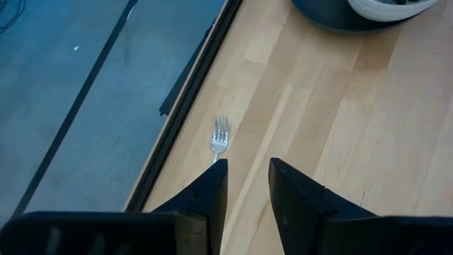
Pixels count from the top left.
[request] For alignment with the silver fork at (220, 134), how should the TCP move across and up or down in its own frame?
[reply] left by 2.5 cm and down by 8.9 cm
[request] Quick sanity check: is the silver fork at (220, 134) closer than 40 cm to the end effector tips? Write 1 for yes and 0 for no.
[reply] 1
